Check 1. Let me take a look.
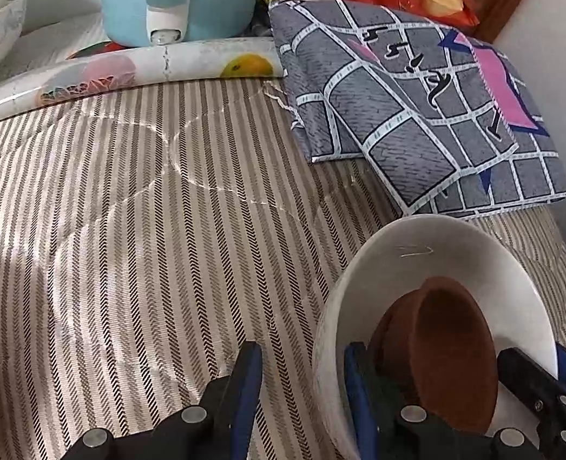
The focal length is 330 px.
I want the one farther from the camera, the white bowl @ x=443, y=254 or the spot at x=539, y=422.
white bowl @ x=443, y=254
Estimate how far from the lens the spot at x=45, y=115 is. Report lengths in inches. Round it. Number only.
8
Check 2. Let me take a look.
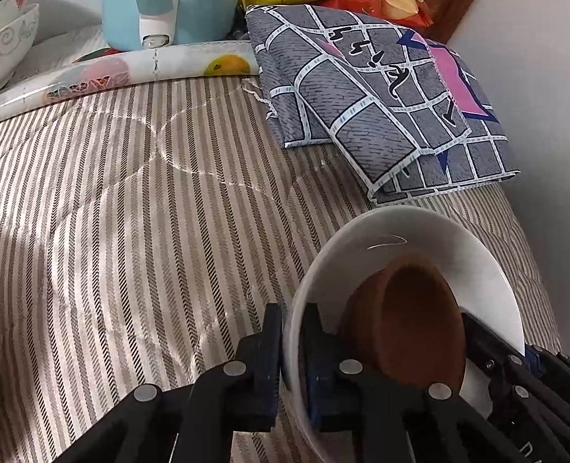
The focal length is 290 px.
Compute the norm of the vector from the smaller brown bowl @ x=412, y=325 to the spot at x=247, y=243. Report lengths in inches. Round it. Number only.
4
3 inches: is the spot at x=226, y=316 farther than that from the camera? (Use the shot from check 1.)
yes
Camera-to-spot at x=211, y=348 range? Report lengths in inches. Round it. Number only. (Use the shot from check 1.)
6
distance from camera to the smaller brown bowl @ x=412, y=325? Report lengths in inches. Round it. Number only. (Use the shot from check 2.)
5
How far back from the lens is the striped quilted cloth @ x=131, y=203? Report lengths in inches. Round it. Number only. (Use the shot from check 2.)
6
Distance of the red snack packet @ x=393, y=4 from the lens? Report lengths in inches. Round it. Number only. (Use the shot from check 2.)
9
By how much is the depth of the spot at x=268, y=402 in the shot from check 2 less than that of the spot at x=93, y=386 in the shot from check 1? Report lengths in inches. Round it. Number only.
2
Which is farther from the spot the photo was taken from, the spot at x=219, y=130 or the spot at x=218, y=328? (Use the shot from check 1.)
spot at x=219, y=130
